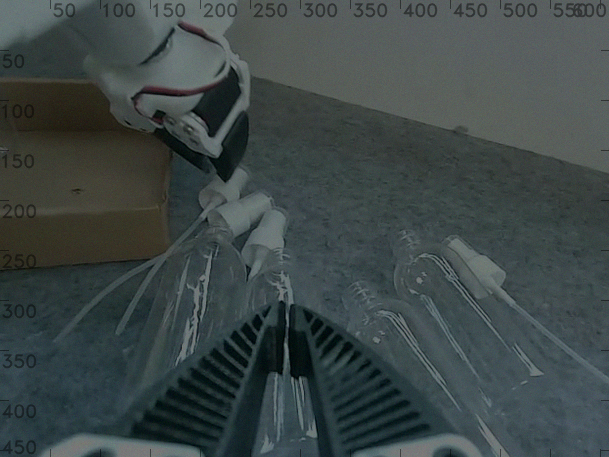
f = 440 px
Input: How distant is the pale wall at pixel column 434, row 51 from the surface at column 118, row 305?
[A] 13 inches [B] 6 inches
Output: A
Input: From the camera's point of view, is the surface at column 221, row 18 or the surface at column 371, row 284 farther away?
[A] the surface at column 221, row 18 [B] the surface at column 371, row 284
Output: B
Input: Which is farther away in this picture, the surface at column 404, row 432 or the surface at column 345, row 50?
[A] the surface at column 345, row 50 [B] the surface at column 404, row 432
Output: A
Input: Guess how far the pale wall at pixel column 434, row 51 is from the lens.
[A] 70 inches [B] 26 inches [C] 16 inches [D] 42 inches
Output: C
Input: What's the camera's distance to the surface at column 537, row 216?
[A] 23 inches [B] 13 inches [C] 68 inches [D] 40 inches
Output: B
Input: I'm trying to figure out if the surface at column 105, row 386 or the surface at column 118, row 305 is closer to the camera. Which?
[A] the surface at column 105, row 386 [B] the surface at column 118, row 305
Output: A
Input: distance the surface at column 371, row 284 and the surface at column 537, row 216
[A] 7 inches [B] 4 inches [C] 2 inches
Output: A
